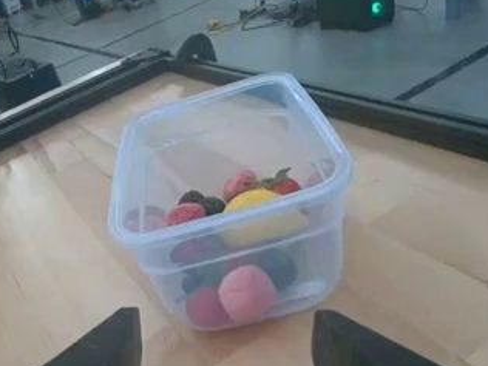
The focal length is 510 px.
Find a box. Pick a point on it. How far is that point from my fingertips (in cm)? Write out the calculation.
Where the fingertips would meet: at (235, 340), depth ~ 10.9 cm
Box: at (254, 127), depth ~ 37.4 cm
Ahead = object depth - fingertip depth = 37.4 - 10.9 = 26.5 cm
Right of the fingertips ~ 4.0 cm
Down from the fingertips ~ -11.3 cm
Distance = sqrt(ahead**2 + right**2 + down**2) = sqrt(26.5**2 + 4.0**2 + (-11.3)**2) = 29.1 cm
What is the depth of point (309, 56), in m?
3.309
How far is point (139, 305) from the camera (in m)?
0.334
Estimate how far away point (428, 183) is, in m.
0.357
